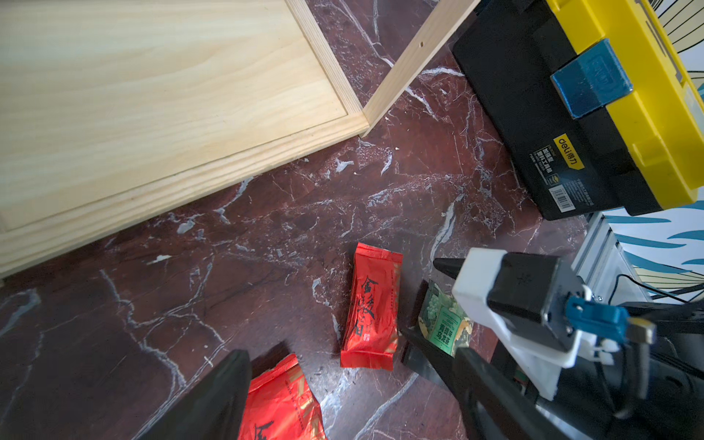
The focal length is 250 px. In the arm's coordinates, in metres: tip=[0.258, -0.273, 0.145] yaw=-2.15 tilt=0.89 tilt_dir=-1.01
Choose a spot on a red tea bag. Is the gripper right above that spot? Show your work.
Red tea bag: pixel (370, 343)
Where the gripper would land: (280, 329)
Error right in the picture: about 0.077 m
Error up in the picture: about -0.012 m
Picture right, in the arm's axes = (cos(yaw), sin(yaw)) = (cos(-2.15), sin(-2.15)) = (-0.547, -0.837)
Picture up, in the arm's axes = (-sin(yaw), cos(yaw)) = (0.837, -0.547)
Move = error right * picture right + error up * picture up = 0.077 * (-0.547, -0.837) + (-0.012) * (0.837, -0.547) = (-0.052, -0.058) m
Goal = tip + move = (0.258, -0.273) + (-0.052, -0.058) = (0.206, -0.331) m
Distance to move = sqrt((-0.052)^2 + (-0.058)^2) = 0.078 m
Lined up (within 0.02 m)? 0.078 >= 0.02, so no
